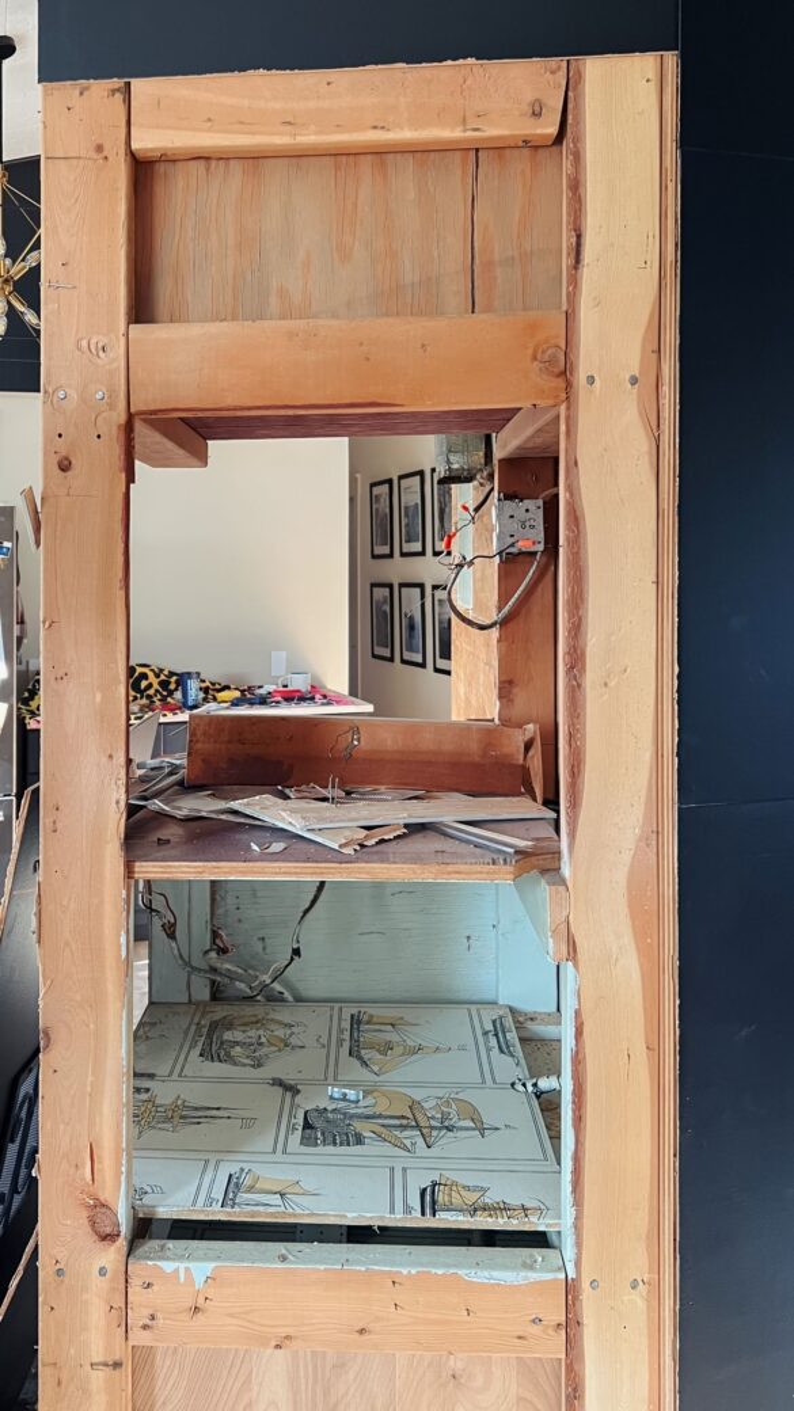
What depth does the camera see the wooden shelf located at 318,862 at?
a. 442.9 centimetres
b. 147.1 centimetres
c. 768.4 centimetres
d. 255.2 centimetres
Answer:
b
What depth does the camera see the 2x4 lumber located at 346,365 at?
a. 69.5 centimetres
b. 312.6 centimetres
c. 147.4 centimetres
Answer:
c
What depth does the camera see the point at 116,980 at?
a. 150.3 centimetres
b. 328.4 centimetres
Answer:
a
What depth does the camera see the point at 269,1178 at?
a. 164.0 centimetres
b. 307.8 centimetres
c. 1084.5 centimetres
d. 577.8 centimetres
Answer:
a
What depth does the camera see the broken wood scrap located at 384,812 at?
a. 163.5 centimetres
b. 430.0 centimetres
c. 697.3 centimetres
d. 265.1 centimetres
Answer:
a
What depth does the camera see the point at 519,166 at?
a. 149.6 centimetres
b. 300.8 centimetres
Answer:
a
